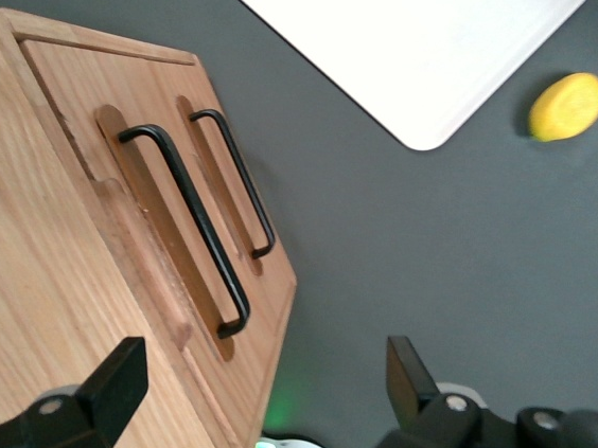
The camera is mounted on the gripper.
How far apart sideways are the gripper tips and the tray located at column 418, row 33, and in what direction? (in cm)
Right by 16.0cm.

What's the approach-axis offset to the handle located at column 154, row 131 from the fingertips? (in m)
Approx. 0.126m.

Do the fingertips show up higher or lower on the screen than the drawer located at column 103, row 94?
Lower.

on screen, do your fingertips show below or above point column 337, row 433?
Above.

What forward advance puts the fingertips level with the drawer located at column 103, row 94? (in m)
Approx. 0.141m.

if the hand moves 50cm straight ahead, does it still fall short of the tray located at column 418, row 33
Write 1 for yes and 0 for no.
0

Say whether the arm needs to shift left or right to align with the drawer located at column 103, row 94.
Left.

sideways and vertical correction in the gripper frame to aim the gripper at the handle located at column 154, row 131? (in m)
Left by 0.079m / up by 0.085m.

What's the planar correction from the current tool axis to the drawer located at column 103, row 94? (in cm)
Left by 11.9cm / up by 11.2cm.

